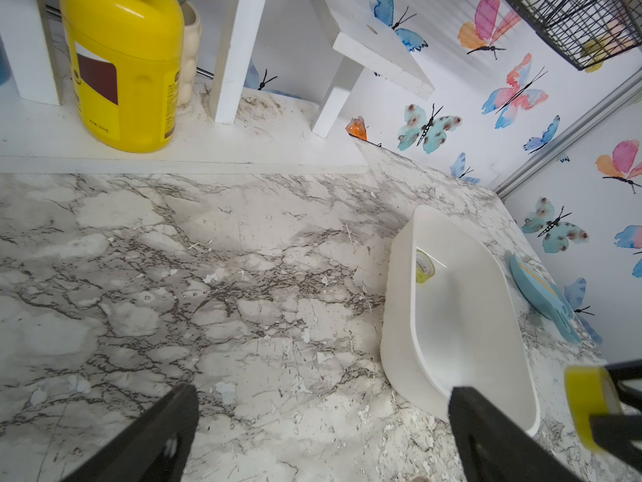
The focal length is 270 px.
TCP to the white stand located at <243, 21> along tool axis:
25.0 cm
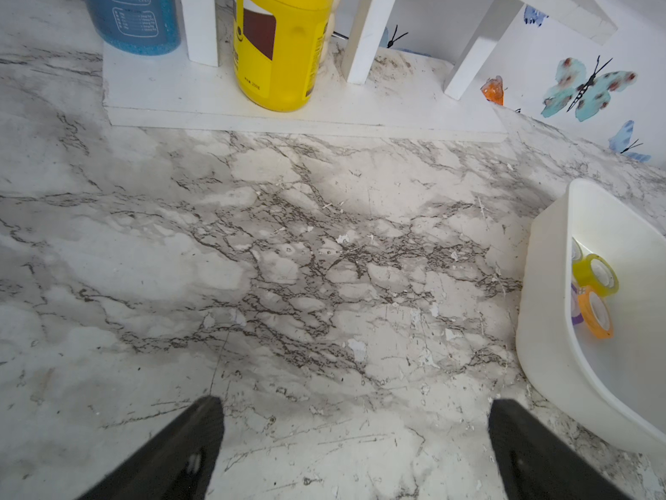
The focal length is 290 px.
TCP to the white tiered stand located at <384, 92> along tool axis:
32.6 cm
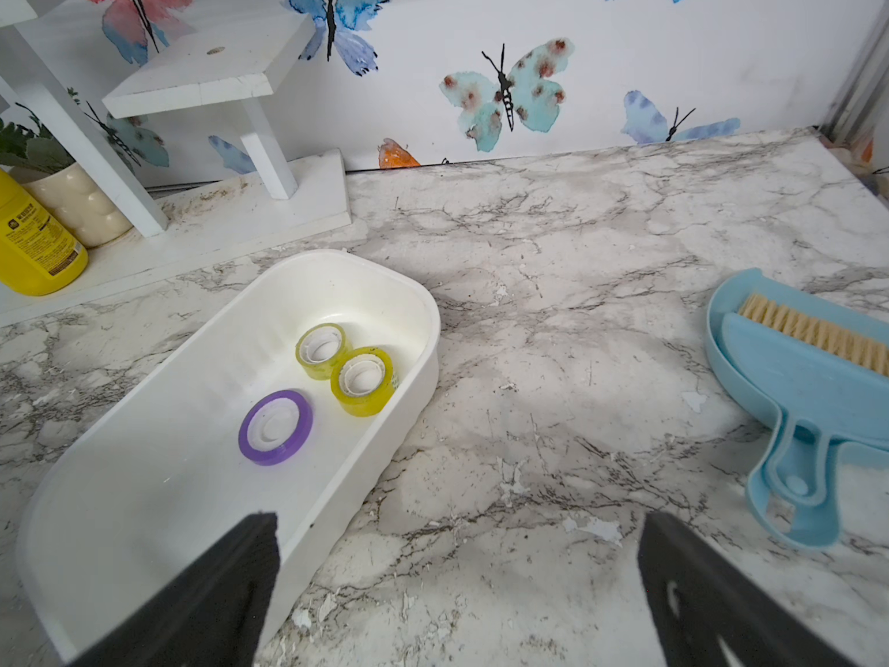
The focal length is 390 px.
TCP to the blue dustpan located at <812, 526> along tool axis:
6.2 cm
